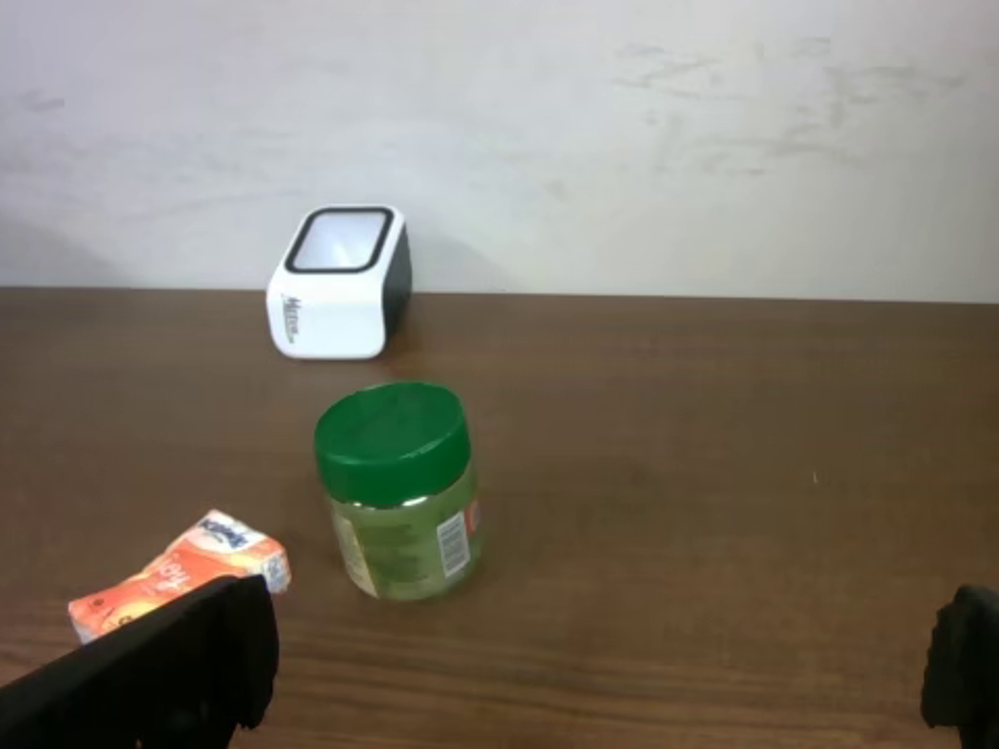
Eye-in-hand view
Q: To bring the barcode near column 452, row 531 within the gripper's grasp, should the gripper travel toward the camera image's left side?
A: yes
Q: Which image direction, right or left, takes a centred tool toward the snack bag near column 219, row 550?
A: left
